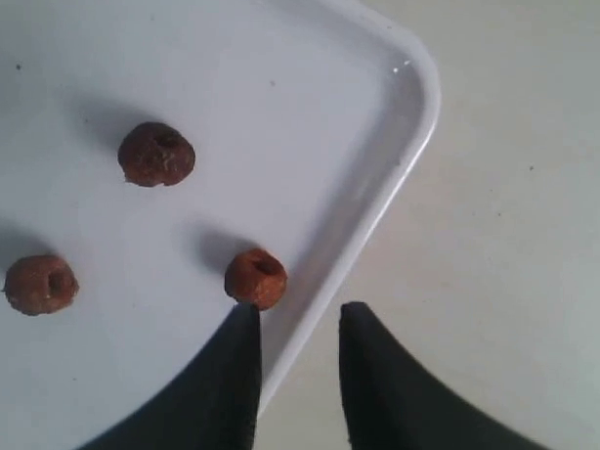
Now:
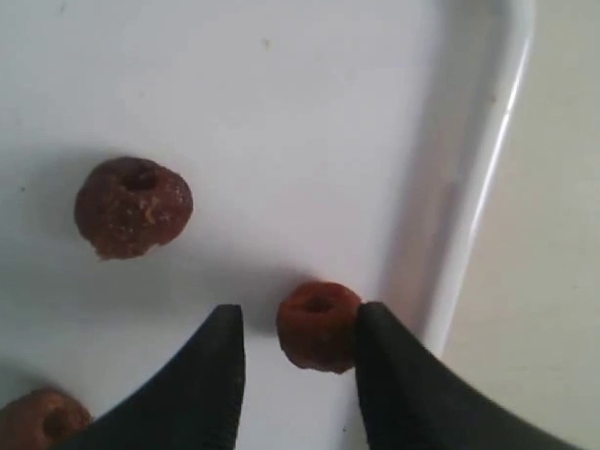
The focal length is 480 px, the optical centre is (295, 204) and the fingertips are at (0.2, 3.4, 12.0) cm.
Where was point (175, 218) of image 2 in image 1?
[180, 171]
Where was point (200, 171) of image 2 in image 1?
[205, 148]
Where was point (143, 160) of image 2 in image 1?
[172, 129]
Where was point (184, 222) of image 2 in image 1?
[184, 176]
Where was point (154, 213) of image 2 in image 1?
[169, 164]
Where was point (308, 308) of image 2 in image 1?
[256, 266]
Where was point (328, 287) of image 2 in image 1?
[270, 257]
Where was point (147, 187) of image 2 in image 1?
[170, 146]
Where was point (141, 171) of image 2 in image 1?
[169, 135]
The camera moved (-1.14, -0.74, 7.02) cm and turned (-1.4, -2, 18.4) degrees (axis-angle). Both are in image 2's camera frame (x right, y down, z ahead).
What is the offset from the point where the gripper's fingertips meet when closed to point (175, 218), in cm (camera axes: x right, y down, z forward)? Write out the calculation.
In image 1: (180, 171)
Lens distortion: small
With the camera's turn undone = (180, 171) rotated by (1.4, 2, -18.4) degrees = (191, 195)
Shift in y = 195 - 218 = -23 px
Pixels from centre = 195 - 204 = -9 px
Depth = (focal length * move down - pixels from centre * move ahead) / shift = (480 * (-0.74) - (-9) * 7.02) / (-23) = (-355.2 - (-63.18)) / (-23) = -292.02 / (-23) = 12.7 cm
Right of the camera = (x - centre x) * depth / focal length = (175 - 295) * 12.7 / 480 = -3.2 cm
Down from the camera = (y - centre y) * depth / focal length = (218 - 204) * 12.7 / 480 = 0.4 cm
Offset = (right, down, depth) - fingertips = (-3.2, 0.4, 12.7) - (0.2, 3.4, 12.0) = (-3.4, -3.0, 0.7) cm
If I closed now, would that point be between the fingertips? no
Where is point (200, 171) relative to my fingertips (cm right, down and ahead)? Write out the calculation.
In image 1: (205, 148)
Lens distortion: small
With the camera's turn undone = (205, 148) rotated by (1.4, 2, -18.4) degrees = (207, 165)
Shift in x = 207 - 200 = 7 px, too small to triangulate
Depth by eye ~ 13.6 cm
Right of the camera = (x - centre x) * depth / focal length = (200 - 295) * 13.6 / 480 = -2.7 cm
Down from the camera = (y - centre y) * depth / focal length = (171 - 204) * 13.6 / 480 = -0.9 cm
Offset = (right, down, depth) - fingertips = (-2.7, -0.9, 13.6) - (0.2, 3.4, 12.0) = (-2.9, -4.3, 1.6) cm
If I closed now, would that point be between the fingertips? no
